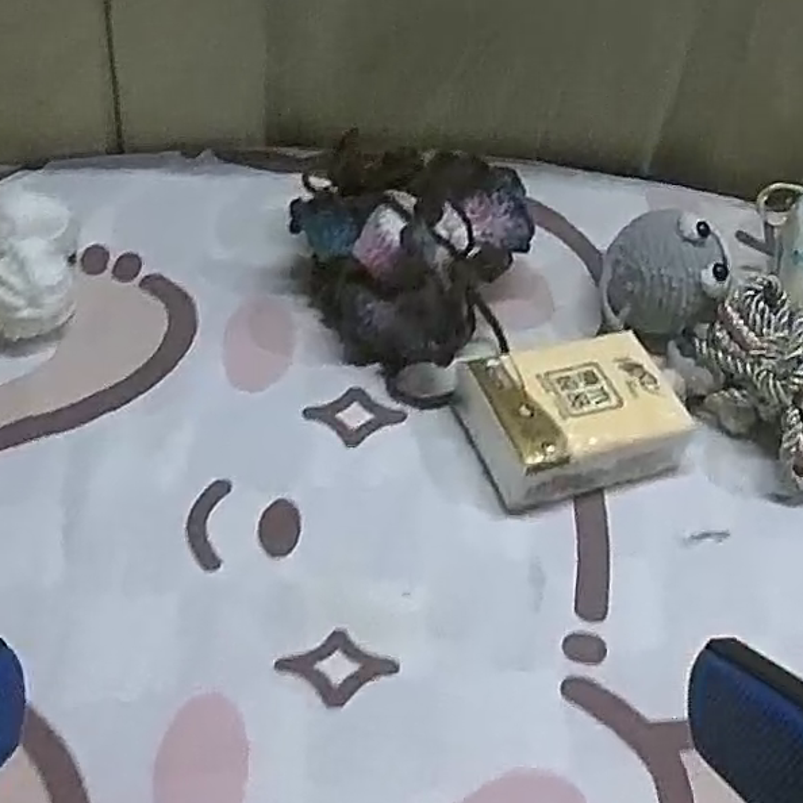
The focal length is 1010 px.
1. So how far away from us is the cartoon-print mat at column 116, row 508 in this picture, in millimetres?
332 millimetres.
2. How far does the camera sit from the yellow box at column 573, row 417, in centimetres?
33.9 centimetres.
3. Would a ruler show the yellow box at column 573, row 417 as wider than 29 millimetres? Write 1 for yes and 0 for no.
1
